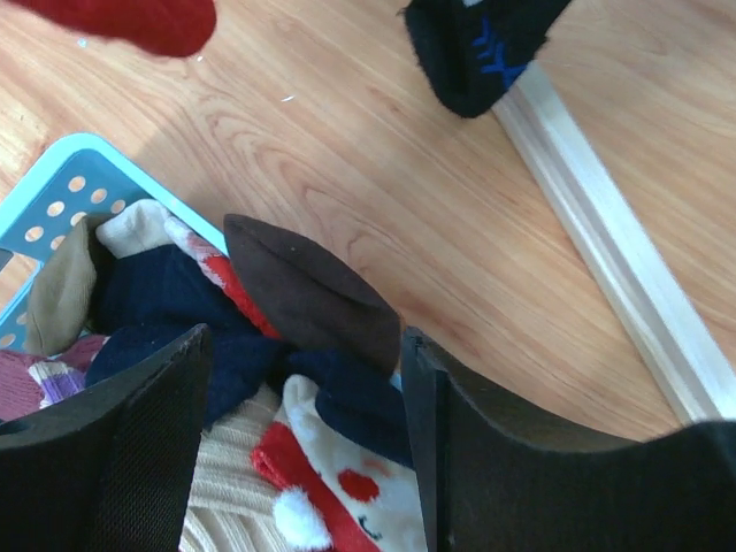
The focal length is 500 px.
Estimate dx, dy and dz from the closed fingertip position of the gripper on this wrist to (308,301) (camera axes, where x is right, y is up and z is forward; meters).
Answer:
(-0.002, 0.010, 0.021)

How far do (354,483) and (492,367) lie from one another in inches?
4.64

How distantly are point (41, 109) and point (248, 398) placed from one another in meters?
0.257

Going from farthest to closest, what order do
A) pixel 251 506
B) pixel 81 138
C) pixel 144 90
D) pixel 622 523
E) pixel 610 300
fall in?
pixel 144 90
pixel 610 300
pixel 81 138
pixel 251 506
pixel 622 523

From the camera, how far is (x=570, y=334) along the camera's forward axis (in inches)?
10.00

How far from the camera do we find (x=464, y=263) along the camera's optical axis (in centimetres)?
26.3

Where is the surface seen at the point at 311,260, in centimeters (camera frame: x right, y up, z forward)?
(-2.0, 0.5, 16.9)

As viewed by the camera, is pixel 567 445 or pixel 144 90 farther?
pixel 144 90

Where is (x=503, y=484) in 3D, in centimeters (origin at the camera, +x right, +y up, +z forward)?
(1.7, -2.6, 6.4)

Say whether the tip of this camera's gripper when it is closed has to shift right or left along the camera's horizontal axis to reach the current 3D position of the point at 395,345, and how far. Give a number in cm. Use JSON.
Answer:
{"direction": "right", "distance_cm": 2.7}

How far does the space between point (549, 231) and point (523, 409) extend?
0.193 meters

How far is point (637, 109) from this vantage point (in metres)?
0.271

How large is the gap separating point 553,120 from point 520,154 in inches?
1.77

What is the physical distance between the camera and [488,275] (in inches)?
10.29

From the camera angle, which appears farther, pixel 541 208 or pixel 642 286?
pixel 541 208

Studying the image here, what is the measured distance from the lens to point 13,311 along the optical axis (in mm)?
226

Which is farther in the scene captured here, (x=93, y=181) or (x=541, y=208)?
(x=541, y=208)

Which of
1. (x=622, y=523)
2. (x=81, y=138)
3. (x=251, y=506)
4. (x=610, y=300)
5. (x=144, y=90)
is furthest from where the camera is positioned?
(x=144, y=90)

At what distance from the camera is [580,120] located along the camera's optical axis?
0.892 ft

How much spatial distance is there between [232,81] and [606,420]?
274 mm

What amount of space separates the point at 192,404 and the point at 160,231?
143mm

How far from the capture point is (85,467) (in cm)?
6.6

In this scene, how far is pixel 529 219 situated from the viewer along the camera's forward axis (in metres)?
0.265

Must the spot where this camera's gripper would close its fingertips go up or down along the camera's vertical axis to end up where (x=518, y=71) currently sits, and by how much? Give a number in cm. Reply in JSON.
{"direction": "up", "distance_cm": 10.0}

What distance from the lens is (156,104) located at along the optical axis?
0.959 feet

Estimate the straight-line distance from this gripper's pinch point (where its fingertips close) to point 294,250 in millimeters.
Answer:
35

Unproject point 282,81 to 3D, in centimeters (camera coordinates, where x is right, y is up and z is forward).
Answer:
(-5.1, 11.5, 28.9)
